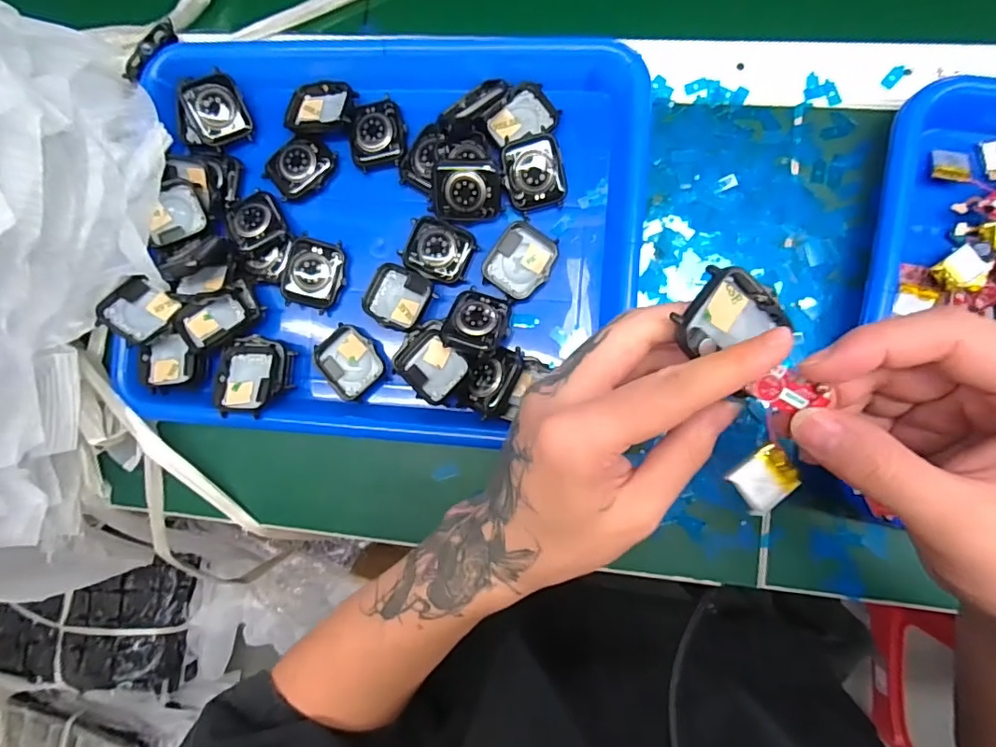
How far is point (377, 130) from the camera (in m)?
0.340
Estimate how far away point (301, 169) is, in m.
0.344
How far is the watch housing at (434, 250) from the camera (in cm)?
33.6
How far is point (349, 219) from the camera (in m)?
0.317
